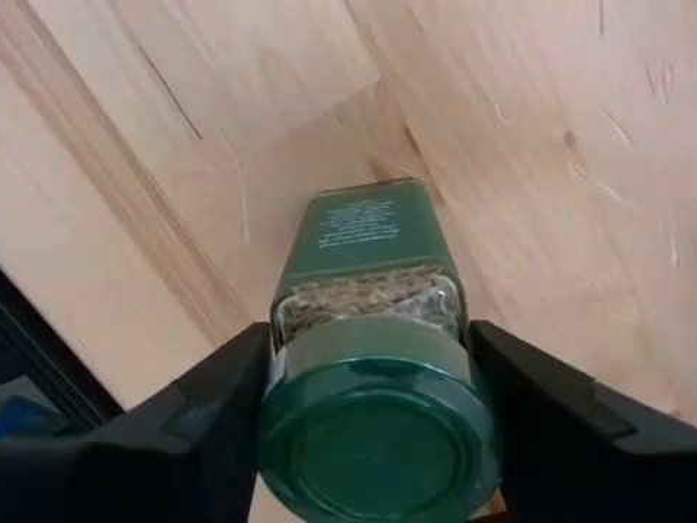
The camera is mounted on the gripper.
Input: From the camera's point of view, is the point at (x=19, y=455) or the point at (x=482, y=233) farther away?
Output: the point at (x=482, y=233)
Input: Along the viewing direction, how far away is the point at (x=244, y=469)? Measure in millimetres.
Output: about 78 millimeters
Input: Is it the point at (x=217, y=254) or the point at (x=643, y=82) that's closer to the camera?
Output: the point at (x=643, y=82)
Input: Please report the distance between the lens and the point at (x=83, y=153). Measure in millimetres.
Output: about 184 millimeters
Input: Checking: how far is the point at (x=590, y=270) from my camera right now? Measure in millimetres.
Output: about 184 millimeters
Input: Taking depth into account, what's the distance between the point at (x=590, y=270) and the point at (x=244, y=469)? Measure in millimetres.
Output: about 156 millimeters
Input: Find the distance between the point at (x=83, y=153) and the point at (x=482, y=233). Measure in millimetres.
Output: about 160 millimeters
